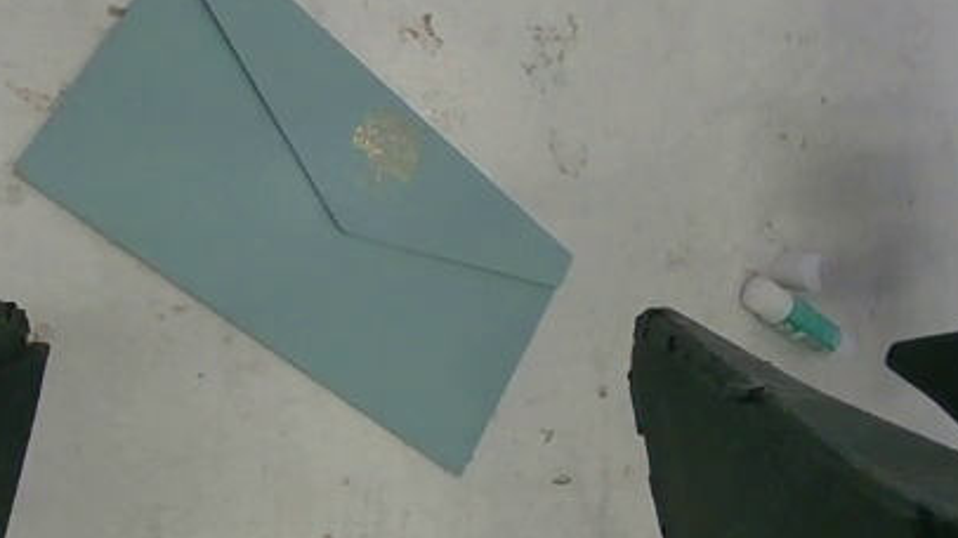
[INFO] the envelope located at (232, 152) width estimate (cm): 11
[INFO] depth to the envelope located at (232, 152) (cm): 37
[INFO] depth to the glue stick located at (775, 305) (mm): 523
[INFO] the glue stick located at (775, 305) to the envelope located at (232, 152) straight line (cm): 31
